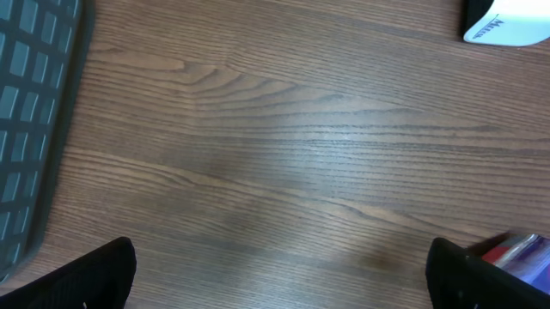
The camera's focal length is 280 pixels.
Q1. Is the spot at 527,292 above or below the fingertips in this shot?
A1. The spot at 527,292 appears below the fingertips in the shot.

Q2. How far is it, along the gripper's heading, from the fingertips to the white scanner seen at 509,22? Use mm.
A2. That'd be 243 millimetres.

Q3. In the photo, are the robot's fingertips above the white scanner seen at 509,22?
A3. No.

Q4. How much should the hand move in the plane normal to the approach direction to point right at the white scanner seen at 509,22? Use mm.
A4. The gripper should go 238 millimetres right and 70 millimetres up.

